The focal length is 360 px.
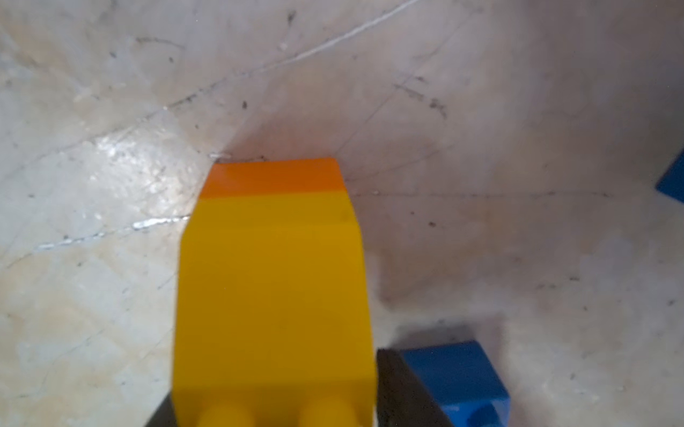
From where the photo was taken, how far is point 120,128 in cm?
8.0

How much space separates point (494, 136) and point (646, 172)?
46 millimetres

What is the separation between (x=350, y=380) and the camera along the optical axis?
2.54 inches

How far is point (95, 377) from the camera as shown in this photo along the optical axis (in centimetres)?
11.3

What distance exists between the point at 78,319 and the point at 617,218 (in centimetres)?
16.1

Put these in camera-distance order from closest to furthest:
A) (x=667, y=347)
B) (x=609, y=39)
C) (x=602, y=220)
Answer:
(x=609, y=39) < (x=602, y=220) < (x=667, y=347)

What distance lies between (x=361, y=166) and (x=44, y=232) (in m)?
0.09

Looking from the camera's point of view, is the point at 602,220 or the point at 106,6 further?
the point at 602,220

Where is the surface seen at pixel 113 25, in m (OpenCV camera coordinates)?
(-0.051, -0.039, 0.070)

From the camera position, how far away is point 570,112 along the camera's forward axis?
0.10 metres

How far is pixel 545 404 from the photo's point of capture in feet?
0.49

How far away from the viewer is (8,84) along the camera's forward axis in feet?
0.23

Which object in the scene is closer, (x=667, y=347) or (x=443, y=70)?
(x=443, y=70)

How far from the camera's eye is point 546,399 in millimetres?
149

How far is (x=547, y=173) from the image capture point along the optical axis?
0.11 m

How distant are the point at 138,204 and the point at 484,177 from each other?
93 millimetres

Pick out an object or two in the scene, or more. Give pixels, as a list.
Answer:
- yellow brick (275, 297)

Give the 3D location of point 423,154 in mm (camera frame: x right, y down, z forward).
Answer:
(20, -15, 97)
